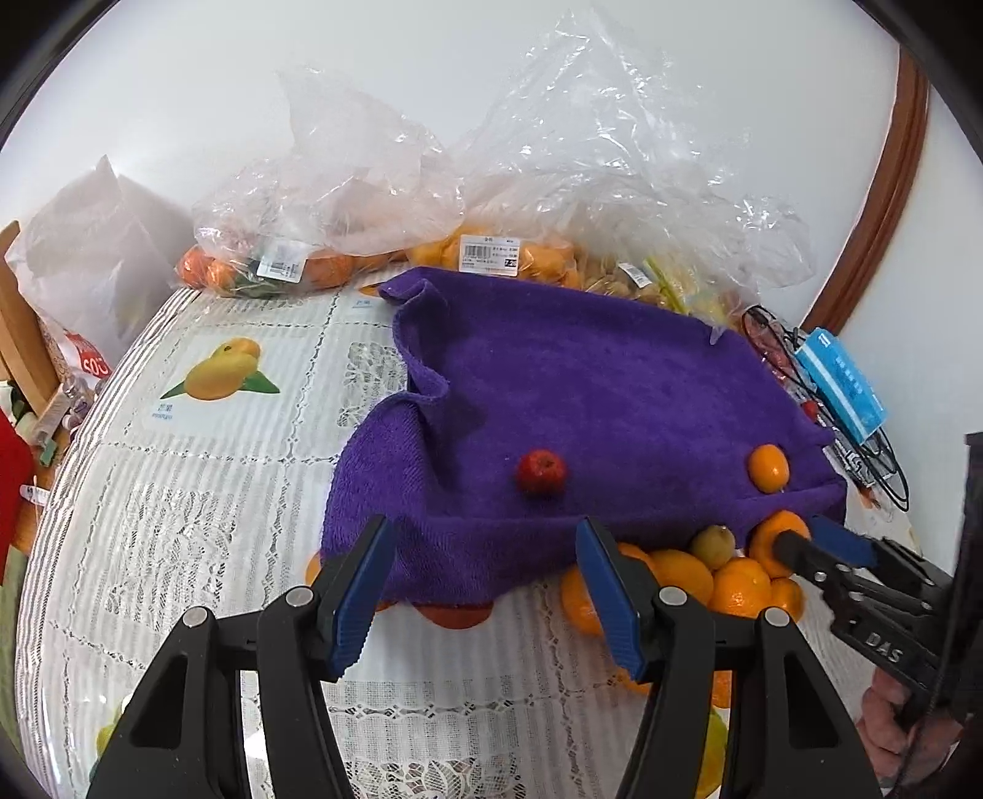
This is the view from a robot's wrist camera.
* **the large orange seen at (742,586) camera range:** 5.6 in
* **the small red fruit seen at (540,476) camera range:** 7.0 in
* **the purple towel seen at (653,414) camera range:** 10.0 in
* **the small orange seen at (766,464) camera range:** 8.4 in
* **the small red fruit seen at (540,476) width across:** 1.0 in
